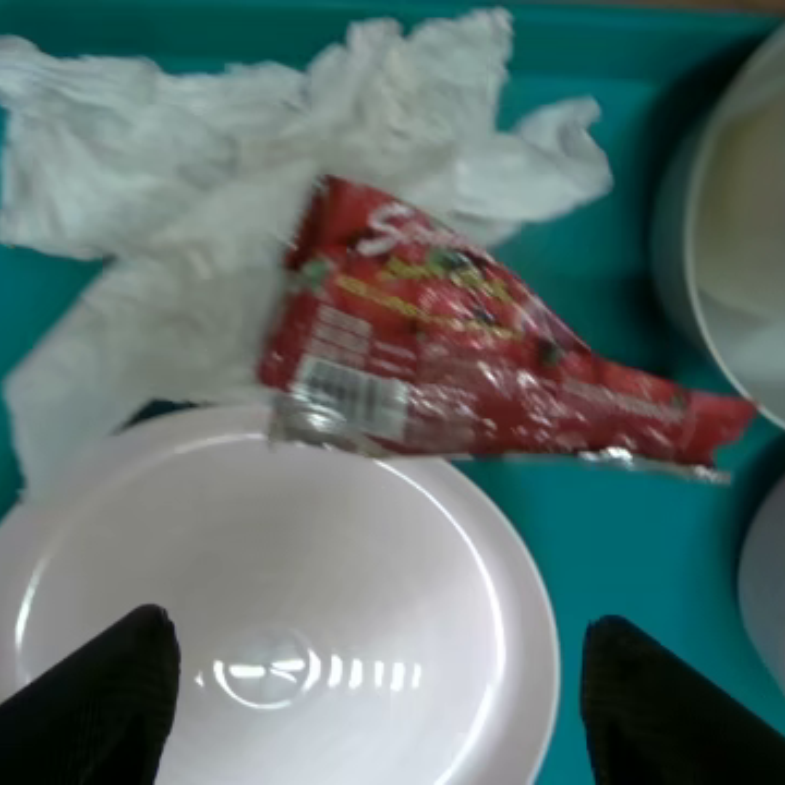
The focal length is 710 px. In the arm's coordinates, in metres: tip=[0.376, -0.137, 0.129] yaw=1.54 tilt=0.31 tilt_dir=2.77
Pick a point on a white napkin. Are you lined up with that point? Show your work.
White napkin: at (160, 164)
Going straight down, the gripper lands at: (339, 454)
Offset right in the image ~ -0.048 m
Offset up in the image ~ 0.079 m
Image right, in the arm's axes = (cos(yaw), sin(yaw)) = (cos(1.54), sin(1.54)) = (0.031, 1.000)
Image up, in the arm's axes = (-sin(yaw), cos(yaw)) = (-1.000, 0.031)
Move = offset right * image right + offset up * image up = -0.048 * (0.031, 1.000) + 0.079 * (-1.000, 0.031) = (-0.080, -0.046) m
Target = tip + move = (0.376, -0.137) + (-0.080, -0.046) = (0.296, -0.183) m
Distance to move = sqrt((-0.080)**2 + (-0.046)**2) = 0.092 m
Lined up (within 0.02 m)? 0.092 >= 0.02, so no
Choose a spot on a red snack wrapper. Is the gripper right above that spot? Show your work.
Red snack wrapper: at (421, 360)
Going straight down, the gripper lands at: (339, 454)
Offset right in the image ~ 0.023 m
Offset up in the image ~ 0.026 m
Image right, in the arm's axes = (cos(yaw), sin(yaw)) = (cos(1.54), sin(1.54)) = (0.031, 1.000)
Image up, in the arm's axes = (-sin(yaw), cos(yaw)) = (-1.000, 0.031)
Move = offset right * image right + offset up * image up = 0.023 * (0.031, 1.000) + 0.026 * (-1.000, 0.031) = (-0.025, 0.024) m
Target = tip + move = (0.376, -0.137) + (-0.025, 0.024) = (0.351, -0.113) m
Distance to move = sqrt((-0.025)**2 + 0.024**2) = 0.035 m
Lined up (within 0.02 m)? 0.035 >= 0.02, so no
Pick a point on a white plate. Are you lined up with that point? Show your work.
White plate: at (334, 568)
Going straight down, the gripper lands at: (339, 454)
Offset right in the image ~ -0.001 m
Offset up in the image ~ -0.043 m
Image right, in the arm's axes = (cos(yaw), sin(yaw)) = (cos(1.54), sin(1.54)) = (0.031, 1.000)
Image up, in the arm's axes = (-sin(yaw), cos(yaw)) = (-1.000, 0.031)
Move = offset right * image right + offset up * image up = -0.001 * (0.031, 1.000) + (-0.043) * (-1.000, 0.031) = (0.043, -0.002) m
Target = tip + move = (0.376, -0.137) + (0.043, -0.002) = (0.419, -0.139) m
Distance to move = sqrt(0.043**2 + (-0.002)**2) = 0.043 m
Lined up (within 0.02 m)? 0.043 >= 0.02, so no
